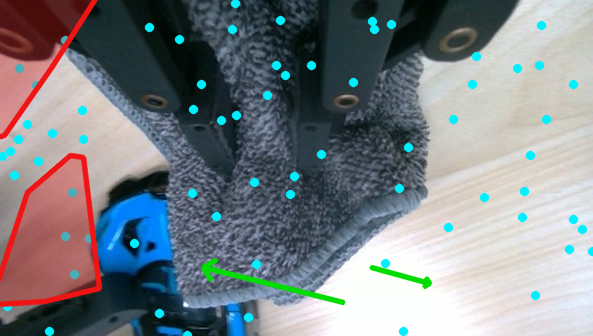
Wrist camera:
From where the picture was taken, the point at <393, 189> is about 8.5 cm away.
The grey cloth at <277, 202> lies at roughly 8.7 cm from the camera.
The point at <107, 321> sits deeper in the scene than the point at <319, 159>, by 2.7 cm.
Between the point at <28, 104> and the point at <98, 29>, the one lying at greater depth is the point at <28, 104>.
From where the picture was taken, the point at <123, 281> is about 12.7 cm away.
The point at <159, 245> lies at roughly 12.7 cm from the camera.
